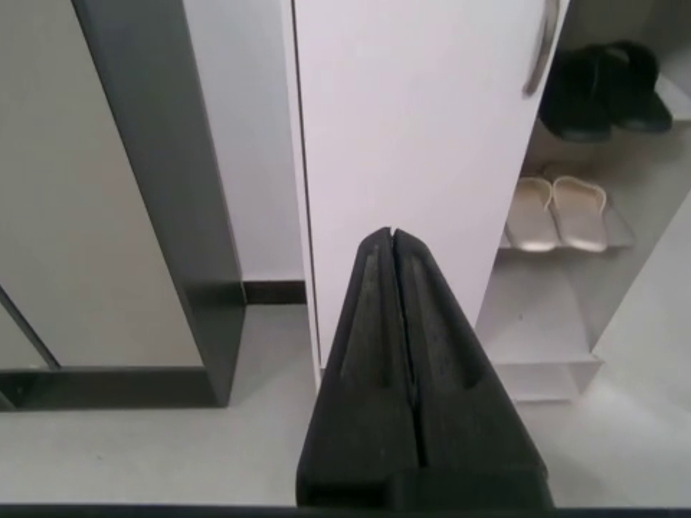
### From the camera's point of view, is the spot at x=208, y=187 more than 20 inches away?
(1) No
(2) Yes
(2) Yes

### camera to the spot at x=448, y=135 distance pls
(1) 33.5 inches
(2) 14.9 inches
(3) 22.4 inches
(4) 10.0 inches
(3) 22.4 inches

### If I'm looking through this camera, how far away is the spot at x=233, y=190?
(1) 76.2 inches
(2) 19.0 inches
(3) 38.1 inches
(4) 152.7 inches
(3) 38.1 inches

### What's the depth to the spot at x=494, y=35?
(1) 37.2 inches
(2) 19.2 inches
(2) 19.2 inches

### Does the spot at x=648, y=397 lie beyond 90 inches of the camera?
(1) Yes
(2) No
(2) No

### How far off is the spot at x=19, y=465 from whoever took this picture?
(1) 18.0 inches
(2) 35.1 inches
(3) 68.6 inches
(2) 35.1 inches

